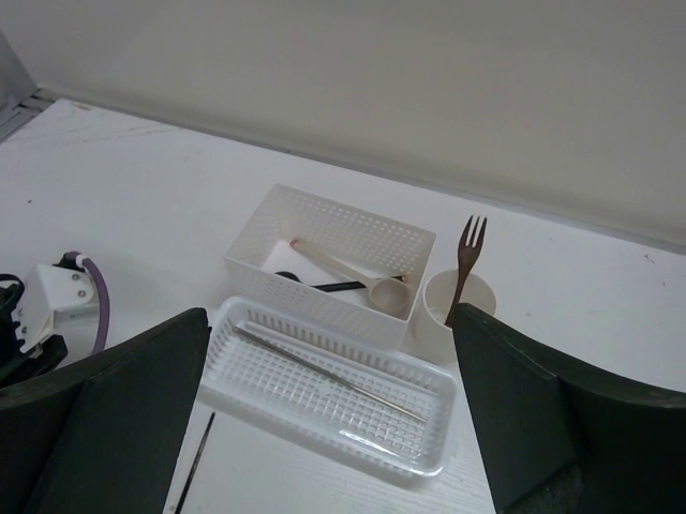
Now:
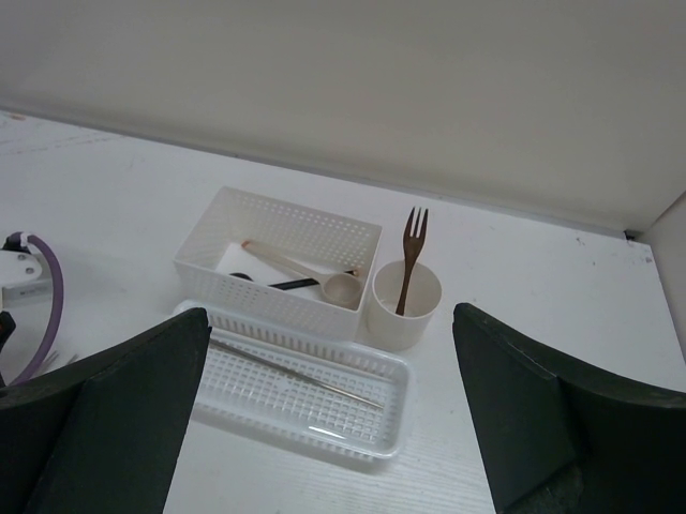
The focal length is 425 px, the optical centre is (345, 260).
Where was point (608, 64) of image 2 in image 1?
out of view
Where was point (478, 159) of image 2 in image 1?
[541, 165]
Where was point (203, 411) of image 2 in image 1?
[243, 409]
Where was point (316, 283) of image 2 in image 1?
[363, 287]
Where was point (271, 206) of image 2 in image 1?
[323, 206]
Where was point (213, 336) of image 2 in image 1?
[257, 334]
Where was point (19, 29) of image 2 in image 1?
[92, 24]
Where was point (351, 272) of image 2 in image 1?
[399, 278]
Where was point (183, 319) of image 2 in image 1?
on the gripper
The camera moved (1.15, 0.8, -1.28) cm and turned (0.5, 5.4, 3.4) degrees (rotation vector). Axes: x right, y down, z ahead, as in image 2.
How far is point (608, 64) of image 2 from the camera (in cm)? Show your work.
Match in image 1: out of view, so can't triangulate
Estimated depth ≈ 48.4 cm
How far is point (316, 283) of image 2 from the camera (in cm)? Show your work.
Match in image 1: (363, 287)
Lens distortion: small
Corrected for the turn = (363, 287) rotated by (-0.5, -5.4, -3.4) degrees = (325, 291)
Parallax in x = 325 − 316 = 9 px, too small to triangulate
Estimated depth ≈ 53.8 cm
